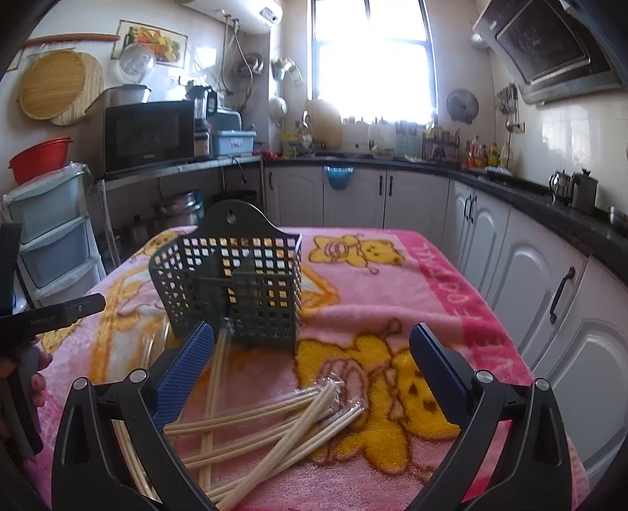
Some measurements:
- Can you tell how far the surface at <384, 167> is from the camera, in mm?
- 1378 mm.
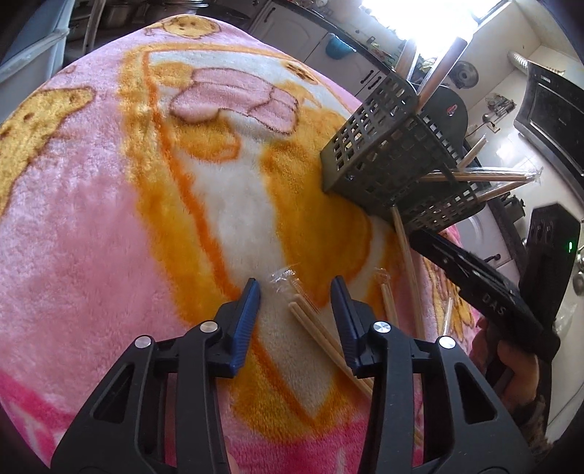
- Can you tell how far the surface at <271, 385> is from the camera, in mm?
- 97 mm.
